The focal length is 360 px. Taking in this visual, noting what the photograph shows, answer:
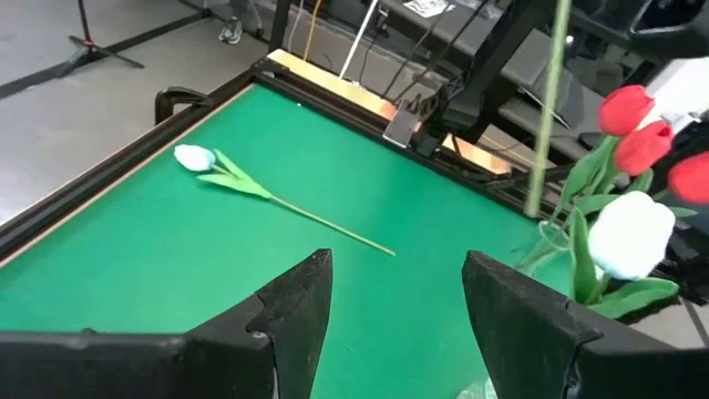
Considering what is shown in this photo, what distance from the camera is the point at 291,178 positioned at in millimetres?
560

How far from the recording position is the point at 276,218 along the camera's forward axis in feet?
1.63

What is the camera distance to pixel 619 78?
321.7 centimetres

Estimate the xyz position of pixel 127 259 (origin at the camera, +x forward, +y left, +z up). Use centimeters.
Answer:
(38.9, 25.2, -6.2)

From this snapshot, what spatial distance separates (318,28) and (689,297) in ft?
9.07

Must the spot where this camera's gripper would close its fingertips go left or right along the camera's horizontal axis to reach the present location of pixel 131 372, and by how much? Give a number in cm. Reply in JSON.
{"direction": "left", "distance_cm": 3.3}

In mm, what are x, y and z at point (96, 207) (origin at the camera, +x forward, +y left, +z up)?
(418, 307, -6)

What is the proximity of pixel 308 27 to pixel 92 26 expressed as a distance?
136.4 cm

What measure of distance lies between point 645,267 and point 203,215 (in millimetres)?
446

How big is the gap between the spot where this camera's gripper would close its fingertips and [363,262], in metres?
0.39

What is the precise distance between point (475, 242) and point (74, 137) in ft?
5.62

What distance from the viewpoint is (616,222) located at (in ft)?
0.62

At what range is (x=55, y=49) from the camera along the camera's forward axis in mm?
1852

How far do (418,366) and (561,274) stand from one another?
366 millimetres

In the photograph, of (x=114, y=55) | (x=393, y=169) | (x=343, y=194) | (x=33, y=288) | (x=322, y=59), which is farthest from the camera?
(x=322, y=59)

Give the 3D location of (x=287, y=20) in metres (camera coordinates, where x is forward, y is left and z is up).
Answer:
(2.149, 0.425, 1.100)

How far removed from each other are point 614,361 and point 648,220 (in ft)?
0.57

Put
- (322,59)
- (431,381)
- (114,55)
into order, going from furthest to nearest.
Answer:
1. (322,59)
2. (114,55)
3. (431,381)

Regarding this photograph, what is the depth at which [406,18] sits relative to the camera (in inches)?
36.00

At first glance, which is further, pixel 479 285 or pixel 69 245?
pixel 69 245

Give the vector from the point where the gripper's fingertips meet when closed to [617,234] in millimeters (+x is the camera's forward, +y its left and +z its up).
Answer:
(78, -127, 2)

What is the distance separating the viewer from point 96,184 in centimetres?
42.6

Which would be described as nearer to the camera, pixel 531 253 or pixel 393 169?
pixel 531 253

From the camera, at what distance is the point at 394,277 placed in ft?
1.64

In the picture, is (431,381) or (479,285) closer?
(479,285)

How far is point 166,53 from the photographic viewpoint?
84.86 inches

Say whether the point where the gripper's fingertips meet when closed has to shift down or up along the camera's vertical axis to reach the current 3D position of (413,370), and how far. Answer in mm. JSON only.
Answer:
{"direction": "down", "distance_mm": 176}
